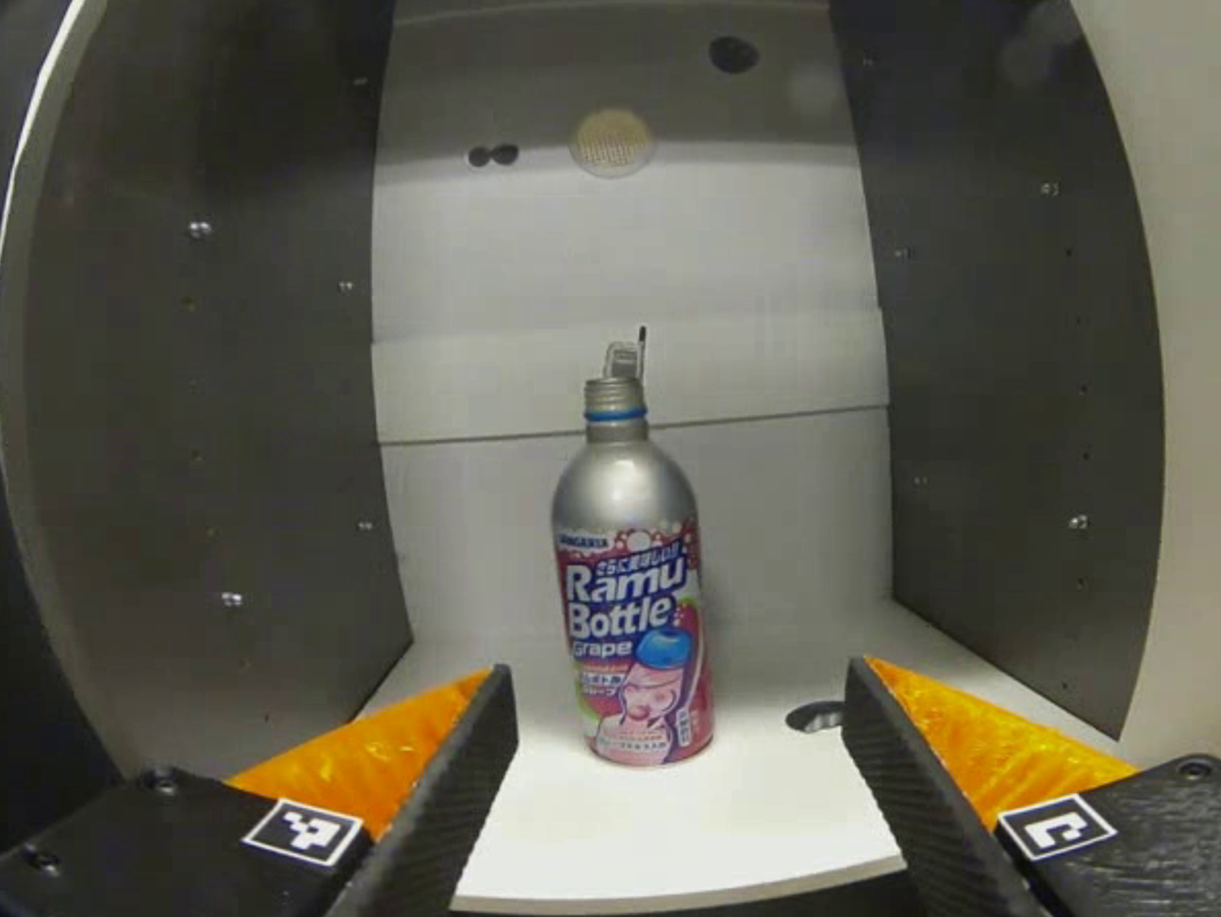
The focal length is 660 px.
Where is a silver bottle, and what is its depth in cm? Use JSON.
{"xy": [634, 580], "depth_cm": 22.9}
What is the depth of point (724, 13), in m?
0.43
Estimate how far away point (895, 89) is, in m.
0.35
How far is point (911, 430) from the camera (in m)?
0.38
